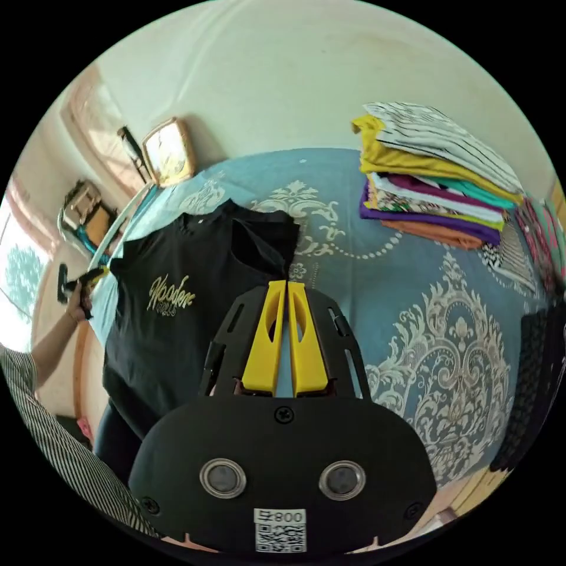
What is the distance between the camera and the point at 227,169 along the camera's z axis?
54.5cm

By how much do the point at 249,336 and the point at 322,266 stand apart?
0.716 ft

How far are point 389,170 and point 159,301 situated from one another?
1.646ft

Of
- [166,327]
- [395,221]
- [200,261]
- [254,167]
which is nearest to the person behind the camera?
[395,221]

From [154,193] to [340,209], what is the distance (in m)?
1.02

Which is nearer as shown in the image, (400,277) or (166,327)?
(400,277)

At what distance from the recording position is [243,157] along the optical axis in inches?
22.42

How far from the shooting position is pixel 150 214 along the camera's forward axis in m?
0.60

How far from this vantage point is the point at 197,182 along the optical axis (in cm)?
57.1

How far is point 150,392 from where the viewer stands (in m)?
0.23

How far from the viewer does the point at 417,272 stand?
0.722 ft

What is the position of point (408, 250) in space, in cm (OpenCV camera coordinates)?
(22.7, -6.7, 24.1)

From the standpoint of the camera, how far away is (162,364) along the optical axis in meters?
0.26

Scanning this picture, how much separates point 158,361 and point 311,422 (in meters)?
0.36

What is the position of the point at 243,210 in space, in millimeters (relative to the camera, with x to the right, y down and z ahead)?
(-92, -187, 370)

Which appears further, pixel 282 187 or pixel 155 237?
pixel 155 237

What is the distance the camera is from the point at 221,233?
36.0 cm

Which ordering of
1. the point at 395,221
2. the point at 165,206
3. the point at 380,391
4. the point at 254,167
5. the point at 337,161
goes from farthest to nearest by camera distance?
the point at 165,206 > the point at 254,167 > the point at 337,161 > the point at 395,221 > the point at 380,391

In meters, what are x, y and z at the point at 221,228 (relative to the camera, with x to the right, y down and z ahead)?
(-0.145, -0.142, 0.368)

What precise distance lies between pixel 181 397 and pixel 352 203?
0.51m

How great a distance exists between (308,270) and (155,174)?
1046 mm

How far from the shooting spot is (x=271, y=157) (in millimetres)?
501

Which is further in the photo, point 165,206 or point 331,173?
point 165,206
